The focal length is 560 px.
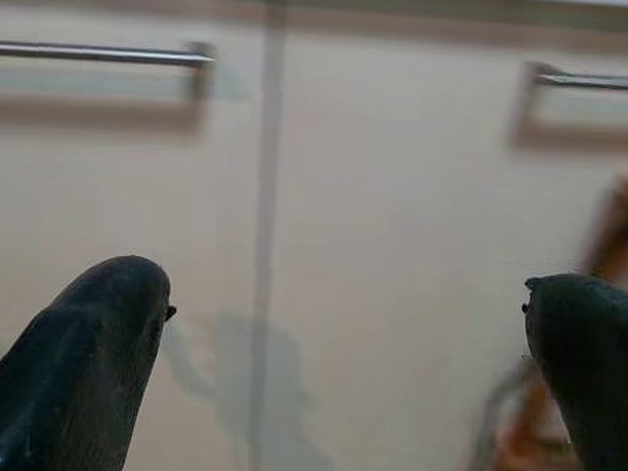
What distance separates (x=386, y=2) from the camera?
0.375 metres

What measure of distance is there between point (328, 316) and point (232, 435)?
21.0 centimetres

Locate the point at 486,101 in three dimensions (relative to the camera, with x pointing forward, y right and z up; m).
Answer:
(0.419, 0.129, 0.100)

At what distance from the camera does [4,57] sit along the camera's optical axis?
1.225ft

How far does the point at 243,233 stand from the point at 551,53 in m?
0.274

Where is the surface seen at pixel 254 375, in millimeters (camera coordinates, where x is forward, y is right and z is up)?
(572, -62, -145)

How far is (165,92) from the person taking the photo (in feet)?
1.305

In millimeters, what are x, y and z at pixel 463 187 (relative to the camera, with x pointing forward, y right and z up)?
(461, 123, 39)

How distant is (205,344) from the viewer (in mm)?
544

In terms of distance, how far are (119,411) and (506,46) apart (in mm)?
391

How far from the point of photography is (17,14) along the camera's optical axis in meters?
0.359

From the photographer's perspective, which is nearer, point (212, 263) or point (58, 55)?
point (58, 55)

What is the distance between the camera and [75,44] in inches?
14.67

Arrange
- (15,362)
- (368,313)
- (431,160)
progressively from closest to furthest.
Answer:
(15,362)
(431,160)
(368,313)

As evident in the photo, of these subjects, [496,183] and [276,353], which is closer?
[496,183]

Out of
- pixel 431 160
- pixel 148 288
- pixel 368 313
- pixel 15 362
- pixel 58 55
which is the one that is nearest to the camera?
pixel 15 362

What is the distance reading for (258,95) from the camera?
15.99 inches

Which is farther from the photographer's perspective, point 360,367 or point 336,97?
point 360,367

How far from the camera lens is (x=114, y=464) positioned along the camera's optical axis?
8.0 cm

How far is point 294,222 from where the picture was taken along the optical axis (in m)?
0.470

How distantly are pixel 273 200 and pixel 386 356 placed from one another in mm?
216

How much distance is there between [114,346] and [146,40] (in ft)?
1.134

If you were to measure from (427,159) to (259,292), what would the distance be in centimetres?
19.1
